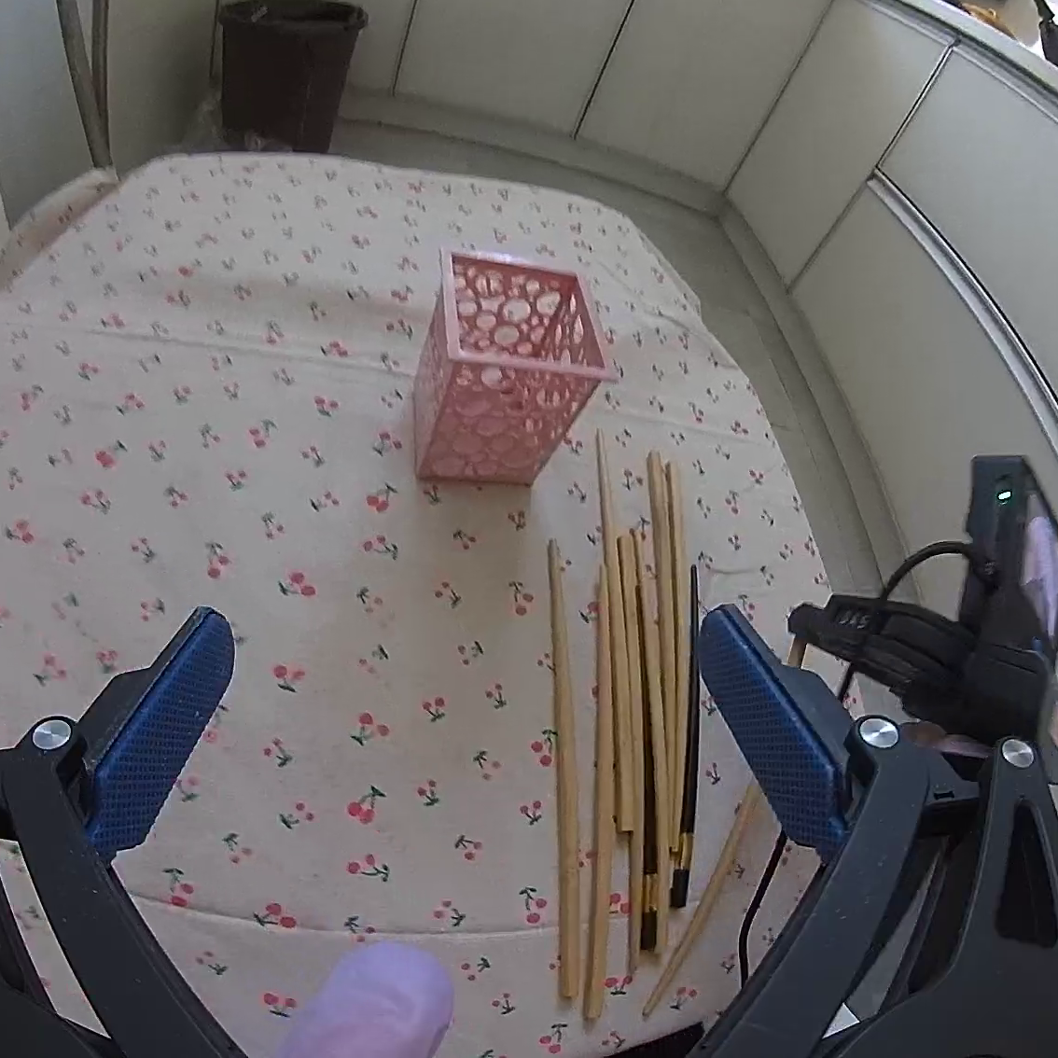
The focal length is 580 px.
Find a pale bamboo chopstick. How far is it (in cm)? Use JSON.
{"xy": [570, 933], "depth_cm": 18.7}
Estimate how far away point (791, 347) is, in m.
1.009
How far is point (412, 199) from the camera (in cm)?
46.1
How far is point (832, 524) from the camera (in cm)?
77.3
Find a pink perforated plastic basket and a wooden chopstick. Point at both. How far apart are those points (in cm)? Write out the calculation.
Pink perforated plastic basket: pixel (513, 360), depth ≈ 24.1 cm
Wooden chopstick: pixel (606, 495), depth ≈ 33.4 cm
Offset in the image plane ≈ 9.0 cm
Depth offset = 33.4 - 24.1 = 9.3 cm
Straight-line distance = √(offset in the image plane² + depth offset²) = √(9.0² + 9.3²) = 12.9 cm
